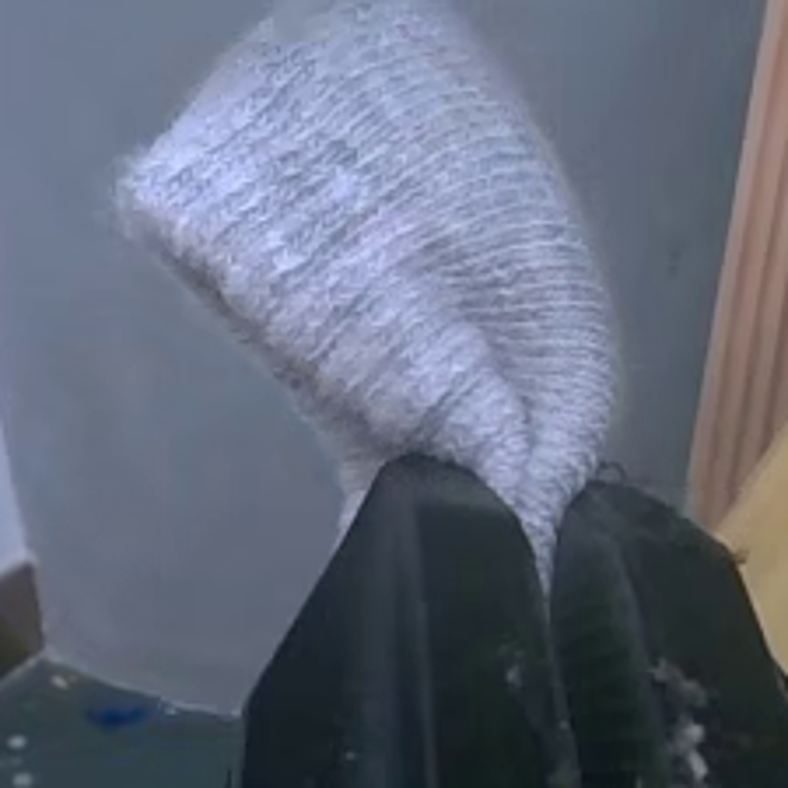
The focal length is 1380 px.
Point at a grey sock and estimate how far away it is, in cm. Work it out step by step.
Location: (358, 190)
Edge pixels: (287, 387), (555, 167)
Apparent span = sqrt((555 - 287)^2 + (387 - 167)^2) = 347 px
Real span: about 2.6 cm
Distance from the camera = focal length * real span / apparent span = 1380 * 2.6 / 347 = 10.3 cm
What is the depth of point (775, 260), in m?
0.443
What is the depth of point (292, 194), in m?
0.098
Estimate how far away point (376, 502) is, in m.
0.083
